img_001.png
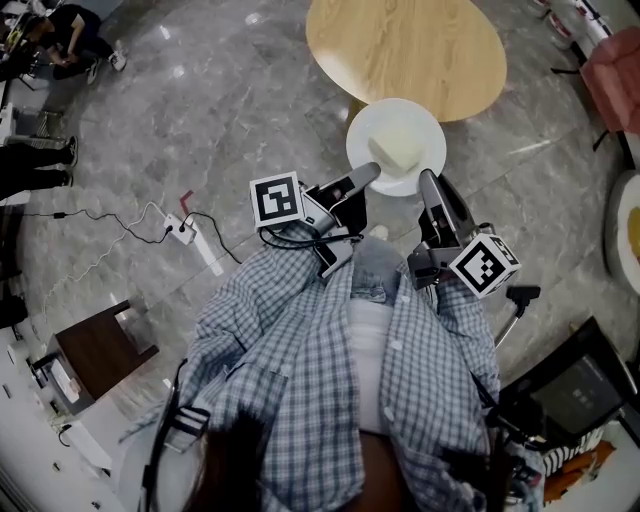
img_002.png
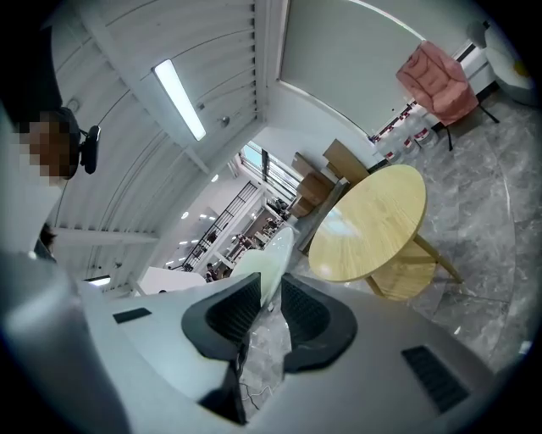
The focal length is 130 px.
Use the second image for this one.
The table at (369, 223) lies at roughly 1.2 ft from the camera.
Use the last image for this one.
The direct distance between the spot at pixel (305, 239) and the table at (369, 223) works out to 7.3 ft.
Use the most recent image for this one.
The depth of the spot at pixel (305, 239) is 8.2 ft.
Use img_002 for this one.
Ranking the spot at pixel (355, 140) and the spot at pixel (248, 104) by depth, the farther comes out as the spot at pixel (248, 104).
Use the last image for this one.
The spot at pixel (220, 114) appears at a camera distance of 6.1 ft.
